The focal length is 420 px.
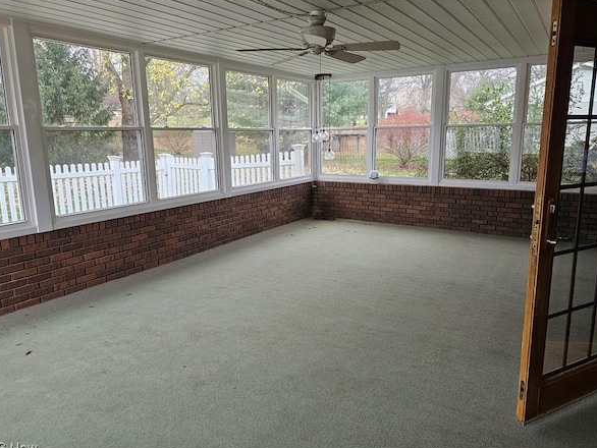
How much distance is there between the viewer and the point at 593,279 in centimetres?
241

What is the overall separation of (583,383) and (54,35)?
5011 mm

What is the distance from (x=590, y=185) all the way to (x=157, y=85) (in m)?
4.49

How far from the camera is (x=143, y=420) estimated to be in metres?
2.31

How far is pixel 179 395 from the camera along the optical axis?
99.2 inches

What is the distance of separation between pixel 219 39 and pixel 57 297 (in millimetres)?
3125

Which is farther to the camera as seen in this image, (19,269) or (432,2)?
(19,269)

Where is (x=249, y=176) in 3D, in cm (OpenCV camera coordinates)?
(-77, -74, 651)

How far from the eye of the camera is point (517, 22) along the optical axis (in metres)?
3.93

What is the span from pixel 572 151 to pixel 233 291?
3.08 meters

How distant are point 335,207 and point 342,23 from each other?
14.3ft

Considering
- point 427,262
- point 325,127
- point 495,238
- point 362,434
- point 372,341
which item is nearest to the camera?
point 362,434

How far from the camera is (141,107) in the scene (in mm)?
4755

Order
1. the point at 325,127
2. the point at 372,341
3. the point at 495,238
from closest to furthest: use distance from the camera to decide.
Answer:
the point at 372,341, the point at 495,238, the point at 325,127

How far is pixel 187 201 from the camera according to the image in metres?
5.44

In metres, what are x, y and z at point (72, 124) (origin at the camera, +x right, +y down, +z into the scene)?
(-2.28, -1.00, 4.22)

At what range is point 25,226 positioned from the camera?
3.86m

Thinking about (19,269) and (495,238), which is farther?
(495,238)

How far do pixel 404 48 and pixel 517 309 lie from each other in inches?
129

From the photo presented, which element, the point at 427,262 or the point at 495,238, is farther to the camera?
the point at 495,238

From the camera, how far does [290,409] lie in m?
2.38

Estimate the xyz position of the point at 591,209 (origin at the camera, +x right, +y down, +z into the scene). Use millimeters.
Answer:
(1568, -79, 2230)

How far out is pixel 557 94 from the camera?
1.93m
